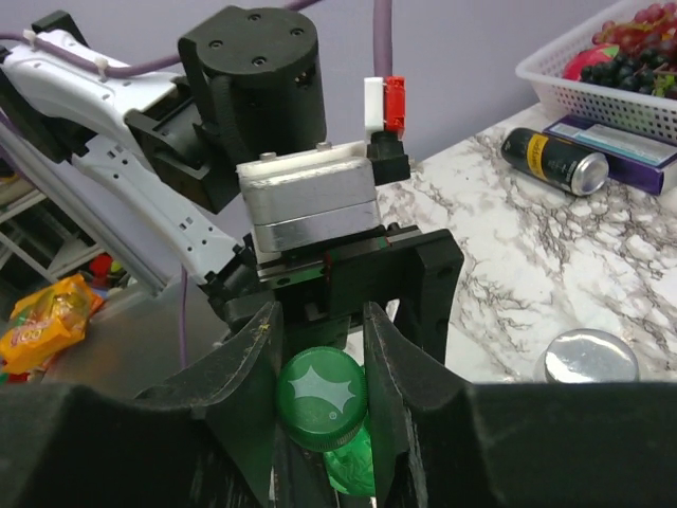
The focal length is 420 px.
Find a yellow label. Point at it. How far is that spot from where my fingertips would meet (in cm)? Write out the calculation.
Where the fingertips would meet: at (324, 311), depth ≈ 14.9 cm
Yellow label: at (536, 143), depth ≈ 57.0 cm
Ahead = object depth - fingertip depth = 57.0 - 14.9 = 42.1 cm
Right of the fingertips ≈ 27.6 cm
Down from the fingertips ≈ -17.5 cm
Total distance = sqrt(ahead^2 + right^2 + down^2) = sqrt(42.1^2 + 27.6^2 + (-17.5)^2) = 53.3 cm
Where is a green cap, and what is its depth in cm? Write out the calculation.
Location: (321, 383)
Edges: (321, 347), (321, 451)
Span in the image = 451 - 347 = 104 px
Physical span ≈ 2.8 cm
Distance = focal length * physical span / span in the image = 420 * 2.8 / 104 = 11.3 cm
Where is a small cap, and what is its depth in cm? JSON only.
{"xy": [586, 355], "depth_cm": 26.8}
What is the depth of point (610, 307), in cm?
42.0
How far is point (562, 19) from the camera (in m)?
0.702
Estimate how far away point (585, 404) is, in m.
0.033
